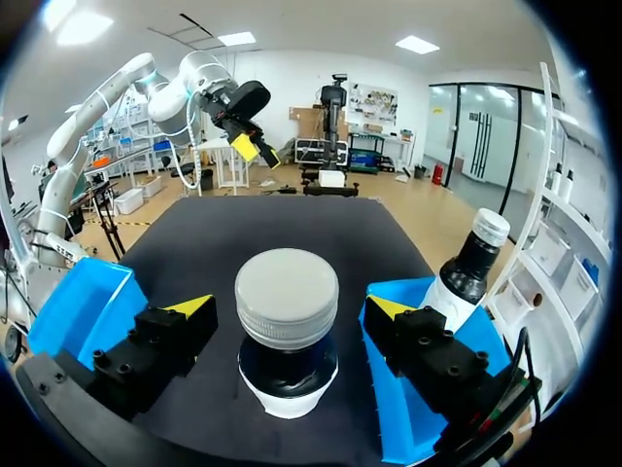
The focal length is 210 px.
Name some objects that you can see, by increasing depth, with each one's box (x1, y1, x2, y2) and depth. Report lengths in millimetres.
- black bottle white cap: [235, 248, 338, 350]; 67 mm
- white storage bin: [115, 189, 144, 214]; 1999 mm
- white storage bin: [142, 176, 162, 198]; 2462 mm
- black trash can: [200, 168, 214, 191]; 2605 mm
- red fire extinguisher: [432, 164, 443, 186]; 3519 mm
- cardboard box: [290, 107, 348, 141]; 3580 mm
- white pegboard: [348, 82, 397, 126]; 3603 mm
- black trash can: [414, 165, 427, 179]; 3642 mm

